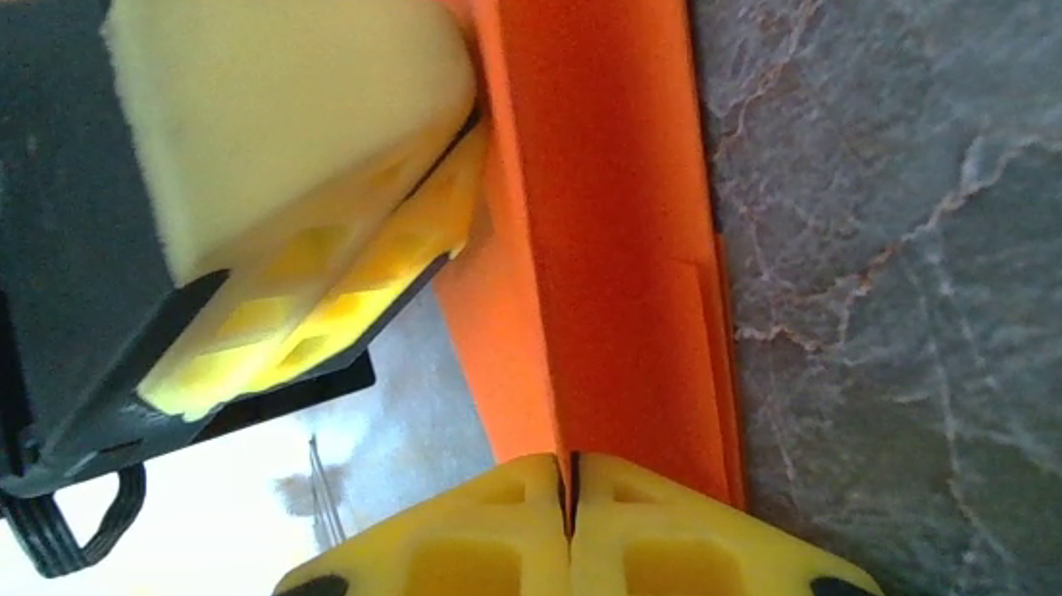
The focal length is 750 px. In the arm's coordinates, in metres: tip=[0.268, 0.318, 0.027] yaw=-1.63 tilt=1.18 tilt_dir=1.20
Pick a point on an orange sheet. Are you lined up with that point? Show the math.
Orange sheet: pixel (583, 302)
Spot straight below the gripper: (664, 473)
Gap right in the picture ≈ 0.000 m
Gap up in the picture ≈ 0.024 m
Picture right, in the arm's axes = (cos(yaw), sin(yaw)) = (cos(-1.63), sin(-1.63)) = (-0.059, -0.998)
Picture up, in the arm's axes = (-sin(yaw), cos(yaw)) = (0.998, -0.059)
Move = gap right × picture right + gap up × picture up = 0.000 × (-0.059, -0.998) + 0.024 × (0.998, -0.059) = (0.024, -0.001) m
Goal = tip + move = (0.268, 0.318) + (0.024, -0.001) = (0.292, 0.317) m
Length of the move = √(0.024² + (-0.001)²) = 0.024 m
Lined up (within 0.02 m)? 0.024 ≥ 0.02, so no
